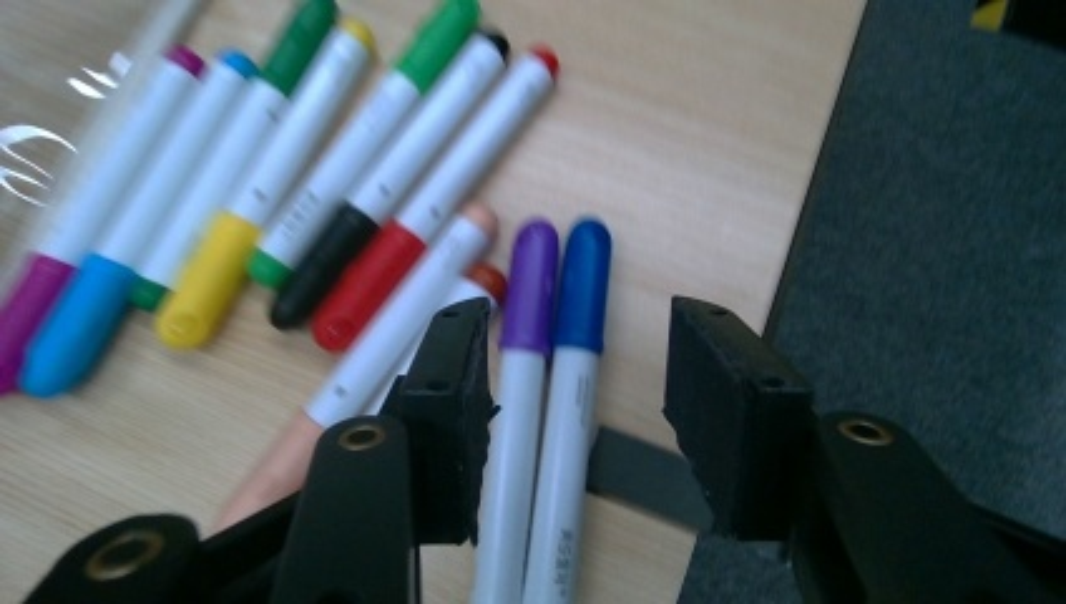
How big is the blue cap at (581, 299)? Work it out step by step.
Physical span: about 4.5 cm
Endpoints: (577, 347), (589, 219)
Span in pixels = sqrt((589 - 577)^2 + (347 - 219)^2) = 129 px
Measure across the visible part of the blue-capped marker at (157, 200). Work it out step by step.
Physical span: about 13.3 cm
Endpoints: (38, 394), (246, 58)
Span in pixels = sqrt((246 - 38)^2 + (394 - 58)^2) = 395 px
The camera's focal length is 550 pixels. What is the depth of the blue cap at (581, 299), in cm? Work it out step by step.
Distance from the camera = focal length * physical span / span in pixels = 550 * 4.5 / 129 = 19.2 cm
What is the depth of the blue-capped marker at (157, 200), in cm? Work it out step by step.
Distance from the camera = focal length * physical span / span in pixels = 550 * 13.3 / 395 = 18.5 cm
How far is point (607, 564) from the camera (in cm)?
17.2
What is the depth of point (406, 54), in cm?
20.4
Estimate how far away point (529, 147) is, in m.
0.209
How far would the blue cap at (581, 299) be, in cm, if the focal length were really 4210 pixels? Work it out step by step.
Distance from the camera = focal length * physical span / span in pixels = 4210 * 4.5 / 129 = 146.9 cm
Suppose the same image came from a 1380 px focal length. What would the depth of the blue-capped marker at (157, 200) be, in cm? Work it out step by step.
Distance from the camera = focal length * physical span / span in pixels = 1380 * 13.3 / 395 = 46.5 cm
